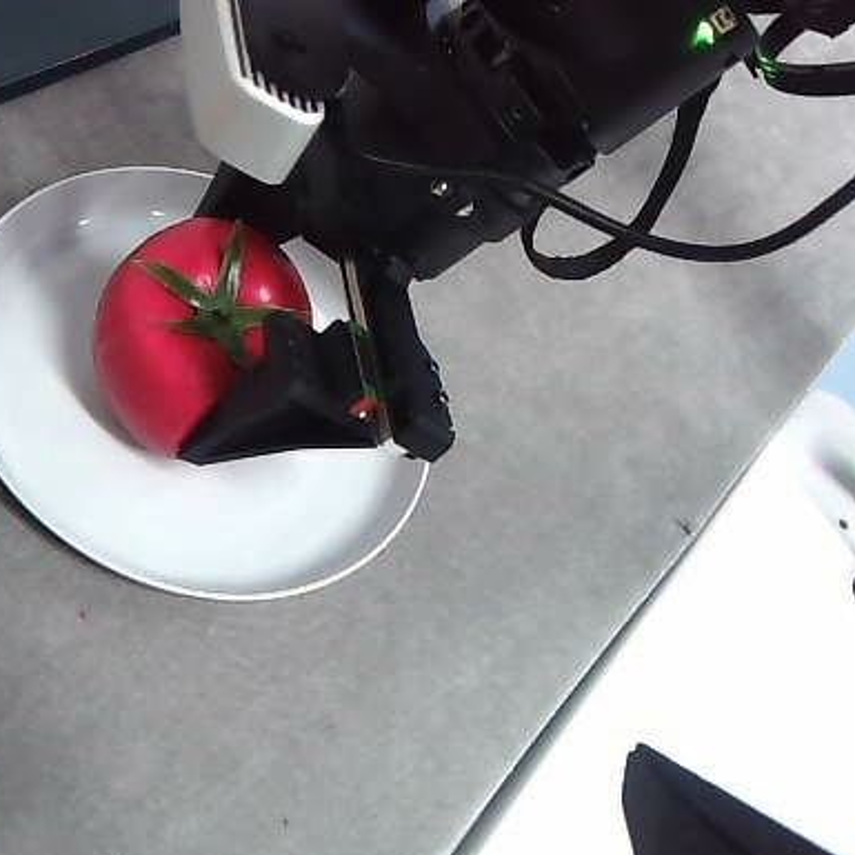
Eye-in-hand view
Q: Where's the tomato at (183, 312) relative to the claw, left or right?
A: left
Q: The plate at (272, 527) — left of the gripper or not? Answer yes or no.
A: yes
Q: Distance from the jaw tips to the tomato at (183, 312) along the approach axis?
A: about 23.5 cm
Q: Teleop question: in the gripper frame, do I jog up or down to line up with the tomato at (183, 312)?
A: up
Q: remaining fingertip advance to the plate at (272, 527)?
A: about 25.1 cm
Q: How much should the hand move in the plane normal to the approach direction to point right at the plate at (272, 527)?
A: 1.4 cm left, 5.9 cm down
